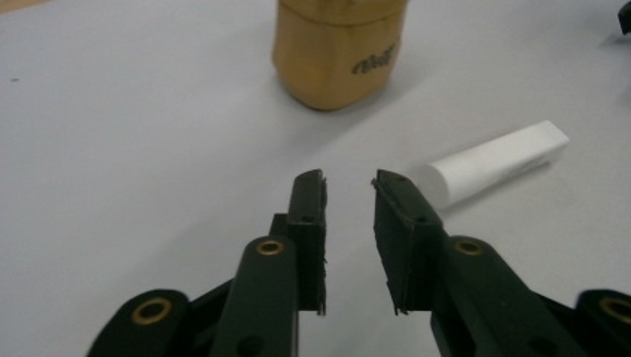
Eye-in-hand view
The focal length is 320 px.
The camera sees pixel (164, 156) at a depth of 7.5 in.
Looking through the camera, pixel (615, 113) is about 8.9 in away.
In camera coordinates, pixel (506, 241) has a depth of 6.6 in.
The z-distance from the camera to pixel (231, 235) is 6.4 in.
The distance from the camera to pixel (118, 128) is 7.9 in.
